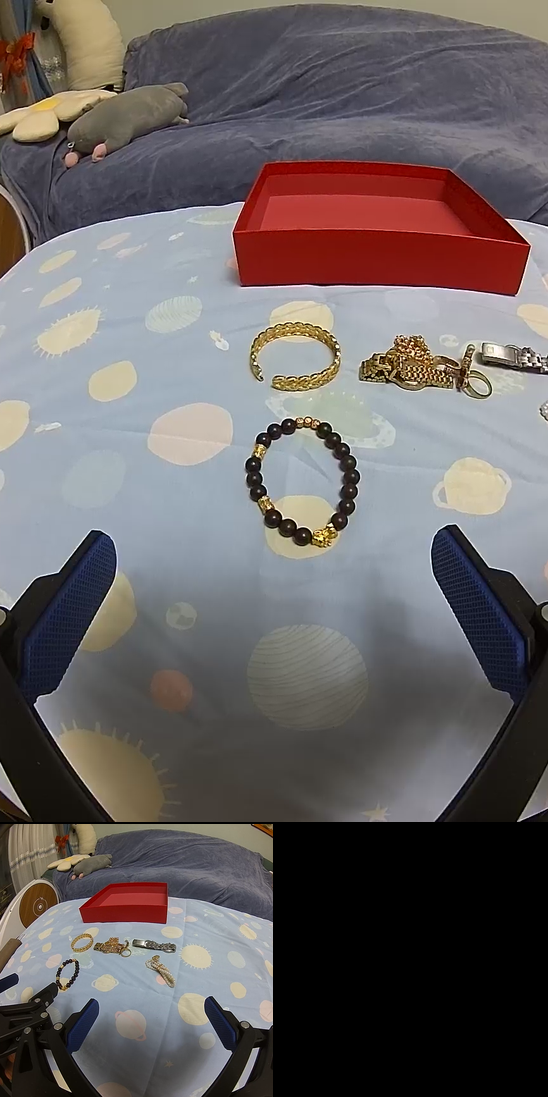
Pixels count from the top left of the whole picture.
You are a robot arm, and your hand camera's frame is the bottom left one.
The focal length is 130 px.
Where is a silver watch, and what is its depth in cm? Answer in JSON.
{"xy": [154, 945], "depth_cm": 25.2}
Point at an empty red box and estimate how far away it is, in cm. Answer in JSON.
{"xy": [125, 913], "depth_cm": 30.2}
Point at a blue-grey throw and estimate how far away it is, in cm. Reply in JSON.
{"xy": [182, 864], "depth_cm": 92.3}
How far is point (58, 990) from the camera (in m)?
0.187
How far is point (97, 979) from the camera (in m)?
0.206
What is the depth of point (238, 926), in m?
0.317
